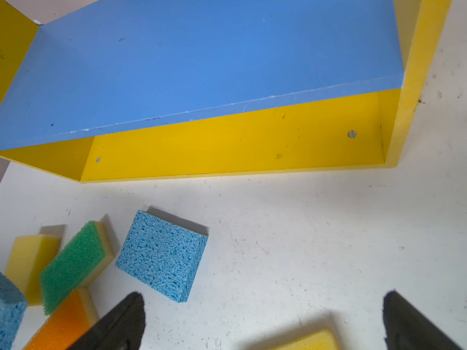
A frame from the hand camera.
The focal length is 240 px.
**The location of the green-topped sponge @ (85, 256): how do I move the blue sponge @ (161, 253) there, using the camera's left/right, up/down and forward/back?
A: 13 cm right, 2 cm down, 4 cm forward B: 13 cm left, 2 cm down, 4 cm forward**
B

**To bring the blue sponge @ (161, 253) to the orange-topped sponge @ (73, 317), should the robot move it toward the left or the right side of the image?
A: left B: right**
A

**which vertical way in the frame should the gripper move to line up with the orange-topped sponge @ (73, 317)?
A: up B: down**
B

